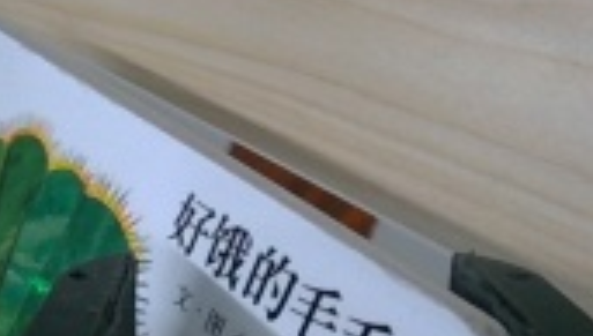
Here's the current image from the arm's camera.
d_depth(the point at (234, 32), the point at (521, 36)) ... 4 cm
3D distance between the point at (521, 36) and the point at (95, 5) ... 14 cm
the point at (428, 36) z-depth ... 18 cm
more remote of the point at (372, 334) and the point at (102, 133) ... the point at (102, 133)
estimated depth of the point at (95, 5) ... 24 cm
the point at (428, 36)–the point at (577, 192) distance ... 5 cm
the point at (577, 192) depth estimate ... 14 cm
